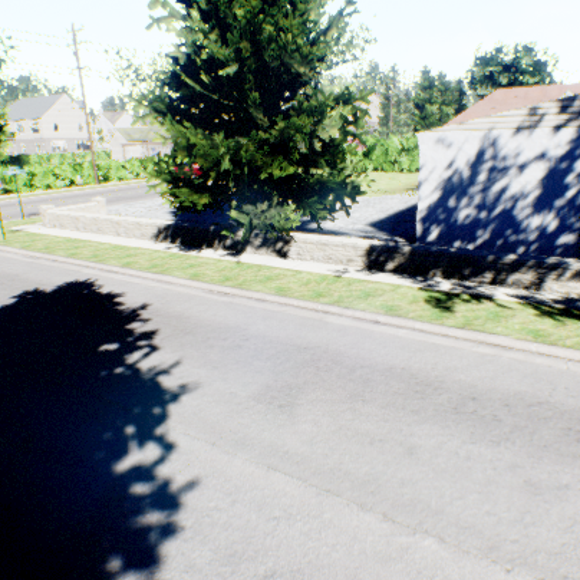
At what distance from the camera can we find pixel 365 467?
16.8ft

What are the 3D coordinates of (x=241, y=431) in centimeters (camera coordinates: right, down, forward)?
(-59, 176, 586)

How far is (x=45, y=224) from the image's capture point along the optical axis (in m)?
19.8

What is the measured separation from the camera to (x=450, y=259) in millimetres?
10758

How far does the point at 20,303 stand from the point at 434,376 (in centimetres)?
932

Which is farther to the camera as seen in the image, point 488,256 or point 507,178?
point 507,178

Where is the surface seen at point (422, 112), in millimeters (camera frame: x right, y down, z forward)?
(16004, -21280, 53668)

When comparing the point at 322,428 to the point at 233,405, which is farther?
the point at 233,405

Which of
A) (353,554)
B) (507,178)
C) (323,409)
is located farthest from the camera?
(507,178)

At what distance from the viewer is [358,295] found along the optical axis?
10.1 metres

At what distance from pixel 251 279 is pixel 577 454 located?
7.95 meters

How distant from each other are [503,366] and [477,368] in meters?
0.41

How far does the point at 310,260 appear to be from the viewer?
42.5 ft

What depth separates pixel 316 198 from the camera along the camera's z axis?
13.5 m

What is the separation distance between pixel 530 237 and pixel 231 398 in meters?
10.4

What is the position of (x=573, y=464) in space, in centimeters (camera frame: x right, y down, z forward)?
(310, 189, 500)

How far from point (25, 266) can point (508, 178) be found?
14497 millimetres

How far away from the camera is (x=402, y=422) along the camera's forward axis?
5.86 metres

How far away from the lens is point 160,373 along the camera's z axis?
7.37 meters

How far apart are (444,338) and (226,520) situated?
5.13 m

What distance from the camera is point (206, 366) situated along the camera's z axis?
24.7ft

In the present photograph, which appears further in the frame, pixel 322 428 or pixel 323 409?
pixel 323 409

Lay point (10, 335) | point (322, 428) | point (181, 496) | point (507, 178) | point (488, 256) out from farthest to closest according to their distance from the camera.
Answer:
point (507, 178) → point (488, 256) → point (10, 335) → point (322, 428) → point (181, 496)
